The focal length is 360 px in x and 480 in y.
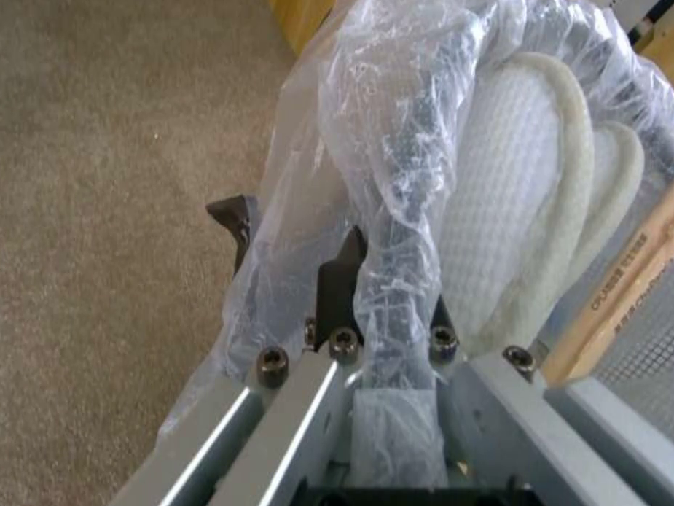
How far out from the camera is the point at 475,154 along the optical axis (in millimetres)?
144

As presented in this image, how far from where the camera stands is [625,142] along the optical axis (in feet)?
0.503

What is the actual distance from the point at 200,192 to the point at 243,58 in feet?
0.799

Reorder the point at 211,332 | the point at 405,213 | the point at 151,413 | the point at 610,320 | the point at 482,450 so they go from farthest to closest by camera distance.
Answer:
the point at 211,332 > the point at 151,413 > the point at 610,320 > the point at 405,213 > the point at 482,450

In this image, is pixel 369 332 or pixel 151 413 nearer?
pixel 369 332

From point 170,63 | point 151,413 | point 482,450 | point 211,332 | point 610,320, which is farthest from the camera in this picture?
point 170,63

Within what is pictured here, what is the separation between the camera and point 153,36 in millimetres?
564

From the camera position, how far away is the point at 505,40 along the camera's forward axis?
0.146 meters

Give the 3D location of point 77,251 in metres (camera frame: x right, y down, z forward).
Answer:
(-0.286, -0.001, 0.391)

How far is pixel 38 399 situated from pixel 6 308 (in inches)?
3.09

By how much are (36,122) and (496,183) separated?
1.718ft

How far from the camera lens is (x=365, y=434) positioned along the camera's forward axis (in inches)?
3.36

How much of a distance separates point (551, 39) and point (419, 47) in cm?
7.8

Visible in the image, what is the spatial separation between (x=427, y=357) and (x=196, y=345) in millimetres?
366

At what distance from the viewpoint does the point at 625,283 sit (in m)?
0.150

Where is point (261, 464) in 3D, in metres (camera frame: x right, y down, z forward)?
(-0.014, 0.029, 0.066)

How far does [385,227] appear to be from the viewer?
0.105m

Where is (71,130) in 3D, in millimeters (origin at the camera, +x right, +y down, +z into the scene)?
(-332, -115, 444)

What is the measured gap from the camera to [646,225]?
0.503 ft

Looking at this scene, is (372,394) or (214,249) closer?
(372,394)

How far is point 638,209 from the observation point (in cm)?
16.1

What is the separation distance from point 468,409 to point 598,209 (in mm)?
108

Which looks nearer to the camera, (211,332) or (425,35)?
(425,35)
